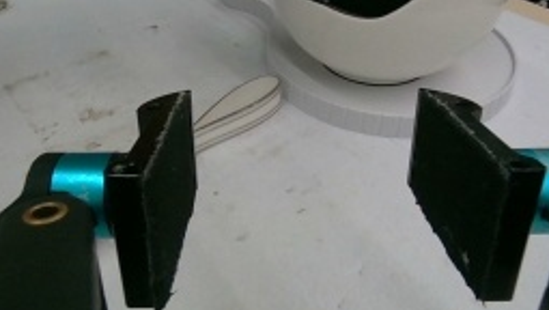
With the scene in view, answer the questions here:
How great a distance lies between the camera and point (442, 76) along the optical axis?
0.959 ft

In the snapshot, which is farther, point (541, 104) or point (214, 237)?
point (541, 104)

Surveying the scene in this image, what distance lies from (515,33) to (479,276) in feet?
1.078

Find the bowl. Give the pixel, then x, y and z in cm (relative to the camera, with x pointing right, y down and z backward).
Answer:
[392, 29], at (5.9, -6.2, -23.2)

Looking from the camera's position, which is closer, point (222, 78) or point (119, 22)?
point (222, 78)

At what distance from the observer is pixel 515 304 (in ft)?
0.624

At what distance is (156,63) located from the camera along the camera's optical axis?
33.4cm

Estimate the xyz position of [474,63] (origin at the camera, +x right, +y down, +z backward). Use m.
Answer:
(0.129, -0.059, -0.303)

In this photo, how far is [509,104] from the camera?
0.292m

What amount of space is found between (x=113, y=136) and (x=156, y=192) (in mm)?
203

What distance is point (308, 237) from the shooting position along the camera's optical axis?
8.50 inches

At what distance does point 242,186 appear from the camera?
241mm

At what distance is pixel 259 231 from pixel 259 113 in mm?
82

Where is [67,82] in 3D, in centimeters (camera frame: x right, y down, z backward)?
(-14.1, -4.9, -31.6)

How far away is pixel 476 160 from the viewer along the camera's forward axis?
0.088m

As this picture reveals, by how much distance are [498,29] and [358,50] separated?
17.9 centimetres

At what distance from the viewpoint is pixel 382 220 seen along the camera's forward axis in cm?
22.4

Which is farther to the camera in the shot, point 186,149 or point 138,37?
point 138,37
